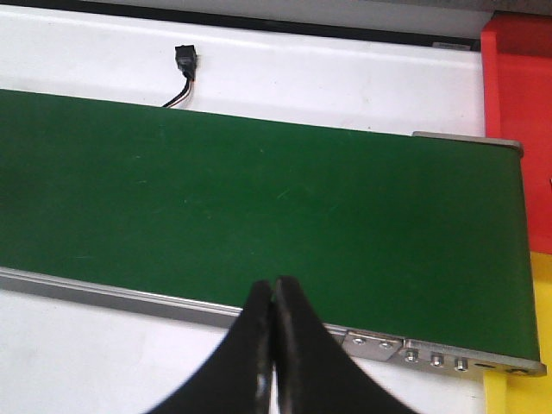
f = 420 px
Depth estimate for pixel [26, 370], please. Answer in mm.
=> Somewhere near 320 mm.
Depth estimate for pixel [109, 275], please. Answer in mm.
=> Somewhere near 279 mm.
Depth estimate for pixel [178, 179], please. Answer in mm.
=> Somewhere near 311 mm.
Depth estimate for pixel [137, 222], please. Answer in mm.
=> Somewhere near 297 mm.
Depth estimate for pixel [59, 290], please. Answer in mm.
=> Somewhere near 300 mm.
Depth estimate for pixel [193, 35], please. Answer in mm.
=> Somewhere near 486 mm.
